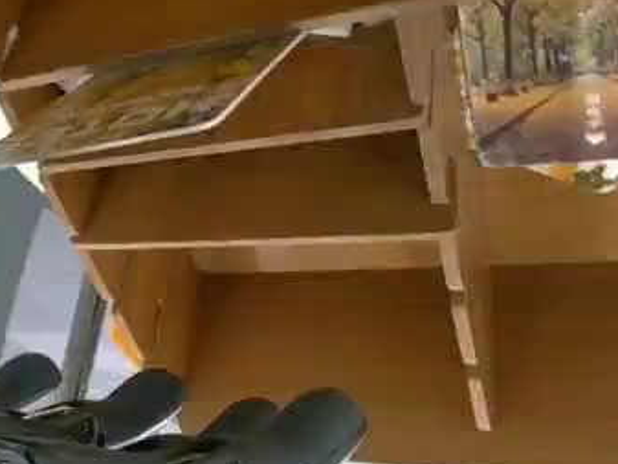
point 332,118 vs point 499,109 closest	point 332,118
depth of point 296,90	18 cm
farther from viewpoint point 525,318 vs point 209,176	point 525,318
3D distance between point 525,318 and point 209,176	10 cm
line length point 499,109 to point 332,118	6 cm
point 501,277 depth (from camera)	25 cm
point 532,455 camera depth	23 cm
